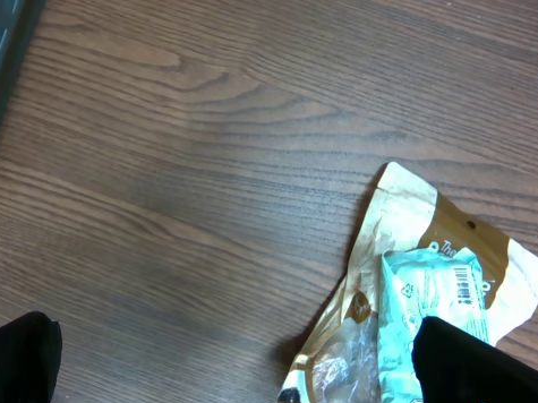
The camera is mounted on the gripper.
<question>Point to any crumpled snack packets. Format: JSON</question>
<answer>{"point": [433, 296]}</answer>
